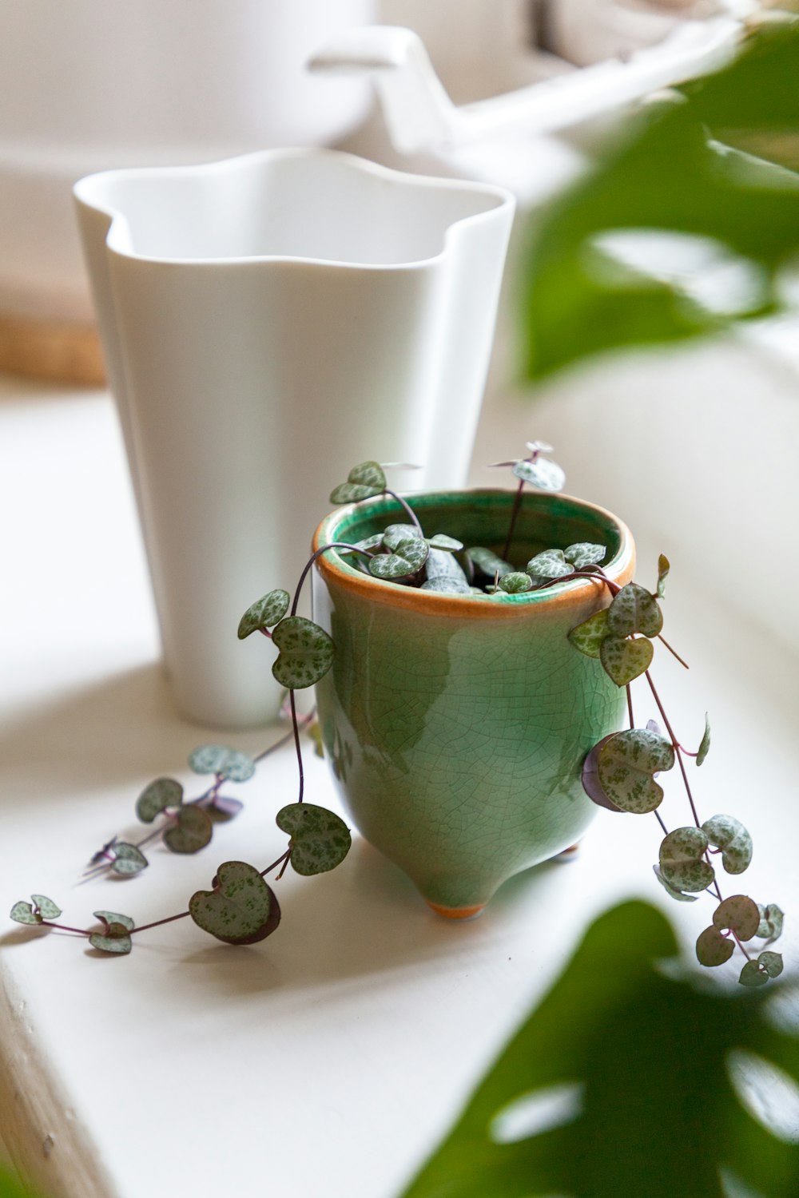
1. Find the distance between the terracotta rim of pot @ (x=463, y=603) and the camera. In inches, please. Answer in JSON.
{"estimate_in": 16.9}
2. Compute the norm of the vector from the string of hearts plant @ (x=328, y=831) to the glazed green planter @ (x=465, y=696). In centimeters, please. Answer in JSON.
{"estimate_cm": 5.4}
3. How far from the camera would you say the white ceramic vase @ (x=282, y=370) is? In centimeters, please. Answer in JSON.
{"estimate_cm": 51.1}
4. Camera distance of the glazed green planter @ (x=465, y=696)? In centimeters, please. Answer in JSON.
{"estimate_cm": 43.6}
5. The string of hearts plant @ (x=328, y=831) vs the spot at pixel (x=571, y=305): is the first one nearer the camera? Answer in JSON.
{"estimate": false}
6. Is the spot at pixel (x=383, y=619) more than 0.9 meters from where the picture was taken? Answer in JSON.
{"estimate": false}
